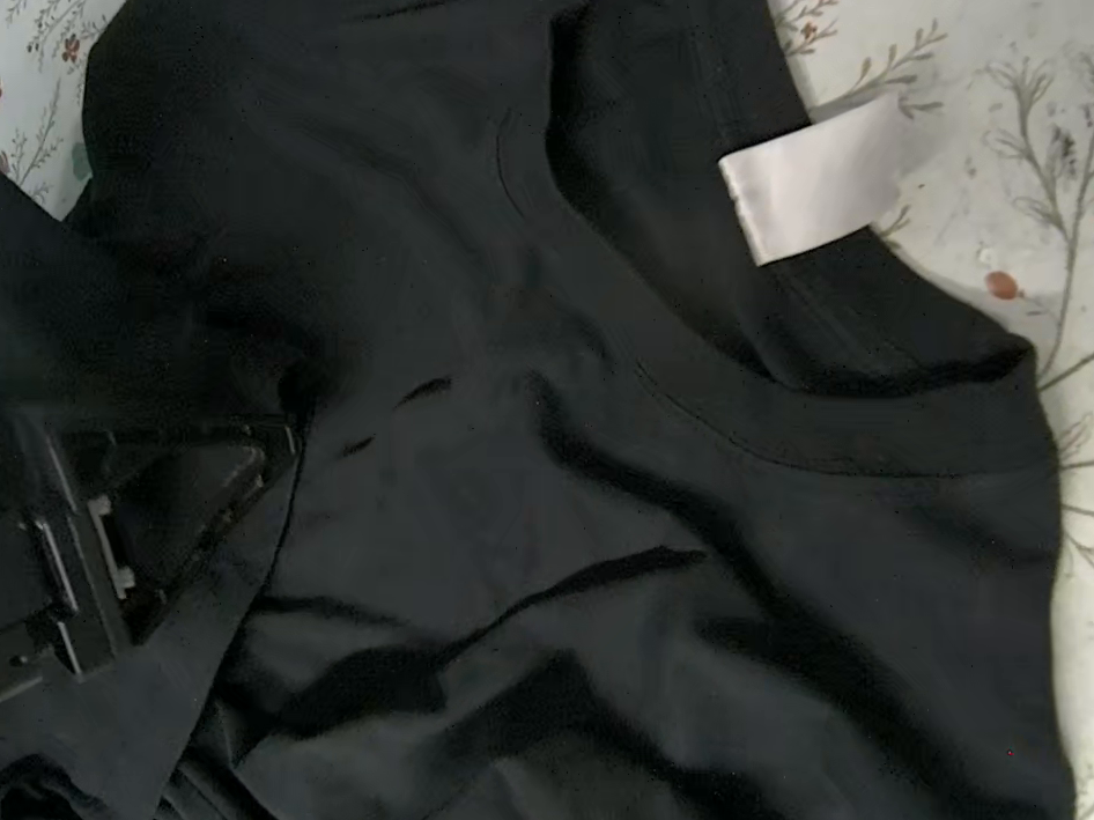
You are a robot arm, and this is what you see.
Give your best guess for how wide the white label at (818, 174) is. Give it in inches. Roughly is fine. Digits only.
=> 1
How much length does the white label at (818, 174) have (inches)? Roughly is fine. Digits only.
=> 2
